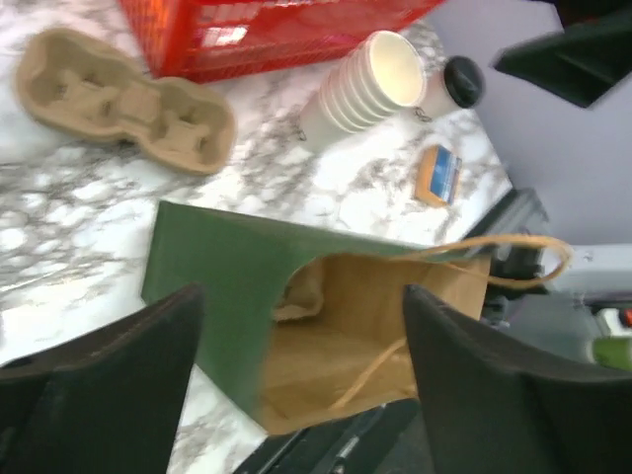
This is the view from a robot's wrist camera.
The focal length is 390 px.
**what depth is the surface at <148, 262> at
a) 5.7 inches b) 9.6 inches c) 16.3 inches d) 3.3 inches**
c

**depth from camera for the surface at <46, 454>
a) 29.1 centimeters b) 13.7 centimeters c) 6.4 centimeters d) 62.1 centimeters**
c

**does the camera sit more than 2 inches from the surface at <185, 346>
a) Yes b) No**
a

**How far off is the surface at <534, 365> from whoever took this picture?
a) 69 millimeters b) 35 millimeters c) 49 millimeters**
a

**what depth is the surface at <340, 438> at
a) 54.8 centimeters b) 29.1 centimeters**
a

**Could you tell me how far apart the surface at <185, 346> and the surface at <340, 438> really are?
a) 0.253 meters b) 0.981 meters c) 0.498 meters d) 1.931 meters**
c

